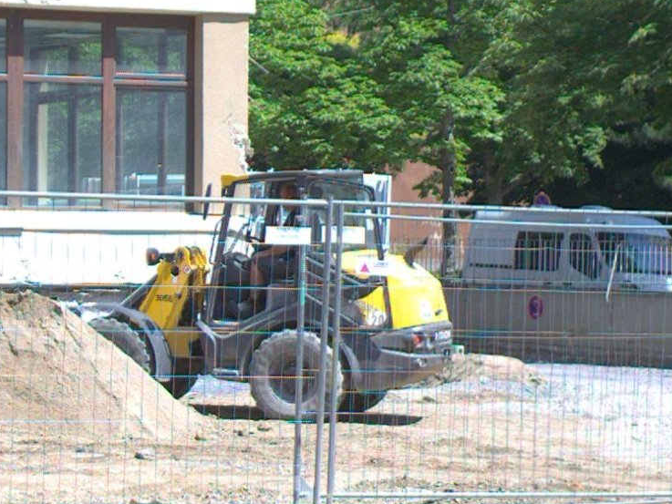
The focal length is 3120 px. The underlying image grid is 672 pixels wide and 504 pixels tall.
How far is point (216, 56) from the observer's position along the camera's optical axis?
40515mm

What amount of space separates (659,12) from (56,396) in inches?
963

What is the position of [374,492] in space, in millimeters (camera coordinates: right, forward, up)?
(266, 21858, -1667)

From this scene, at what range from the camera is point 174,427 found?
91.7 feet

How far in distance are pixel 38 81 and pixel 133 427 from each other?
12.2m

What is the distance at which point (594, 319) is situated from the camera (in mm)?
49699

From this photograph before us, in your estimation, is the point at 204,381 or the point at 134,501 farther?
the point at 204,381

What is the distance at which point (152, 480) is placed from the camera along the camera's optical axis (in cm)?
2236

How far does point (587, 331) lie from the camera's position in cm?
4989

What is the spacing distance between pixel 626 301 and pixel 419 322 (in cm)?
1912

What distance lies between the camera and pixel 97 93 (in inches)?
1760

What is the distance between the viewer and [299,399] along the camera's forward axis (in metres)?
30.5

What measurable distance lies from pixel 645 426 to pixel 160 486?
10.5m

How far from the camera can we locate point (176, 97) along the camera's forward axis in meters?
40.3

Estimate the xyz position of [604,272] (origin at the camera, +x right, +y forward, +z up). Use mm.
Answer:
(4695, 55039, -370)

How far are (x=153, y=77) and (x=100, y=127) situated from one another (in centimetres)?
448

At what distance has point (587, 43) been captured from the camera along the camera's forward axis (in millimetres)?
50430

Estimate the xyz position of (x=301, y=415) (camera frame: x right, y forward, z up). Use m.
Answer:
(-0.34, 30.55, -1.58)

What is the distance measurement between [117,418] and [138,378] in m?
0.65
